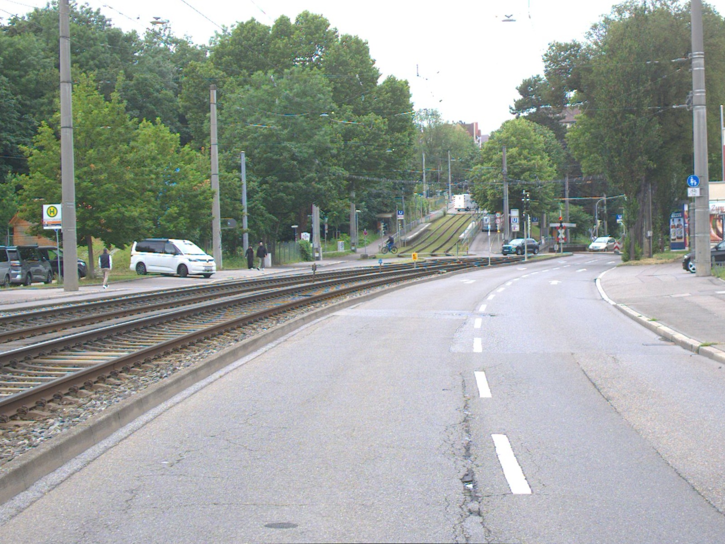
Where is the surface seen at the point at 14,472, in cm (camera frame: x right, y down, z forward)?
(-209, 120, 937)

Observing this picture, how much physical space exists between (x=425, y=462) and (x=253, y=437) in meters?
1.77

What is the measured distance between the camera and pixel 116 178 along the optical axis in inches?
2820

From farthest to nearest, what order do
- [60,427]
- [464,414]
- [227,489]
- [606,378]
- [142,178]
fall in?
[142,178]
[606,378]
[464,414]
[60,427]
[227,489]

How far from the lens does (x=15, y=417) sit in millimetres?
13259

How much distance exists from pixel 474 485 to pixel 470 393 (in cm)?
600

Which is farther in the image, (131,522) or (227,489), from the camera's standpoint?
(227,489)

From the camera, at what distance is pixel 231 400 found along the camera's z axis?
14.8m

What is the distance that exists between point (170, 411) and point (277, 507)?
4.75 m

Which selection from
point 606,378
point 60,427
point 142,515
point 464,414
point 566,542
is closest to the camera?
point 566,542

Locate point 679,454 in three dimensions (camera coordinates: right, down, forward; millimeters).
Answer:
(2316, 1322, 11314)

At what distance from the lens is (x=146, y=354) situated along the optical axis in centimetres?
2102

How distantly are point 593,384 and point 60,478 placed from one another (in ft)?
27.6

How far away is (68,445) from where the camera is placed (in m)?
10.3

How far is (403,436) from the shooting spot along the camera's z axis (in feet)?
40.2

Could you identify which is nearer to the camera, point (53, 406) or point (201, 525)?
point (201, 525)

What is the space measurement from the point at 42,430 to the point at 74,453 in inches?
73.8

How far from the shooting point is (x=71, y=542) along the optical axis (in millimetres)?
7957

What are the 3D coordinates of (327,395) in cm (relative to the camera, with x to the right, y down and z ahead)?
(-34, 121, 1535)

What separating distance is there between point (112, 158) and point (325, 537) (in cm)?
6814

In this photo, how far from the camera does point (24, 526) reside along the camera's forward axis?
27.5 ft

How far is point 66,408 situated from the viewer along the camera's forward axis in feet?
46.8

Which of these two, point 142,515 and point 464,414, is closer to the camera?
point 142,515
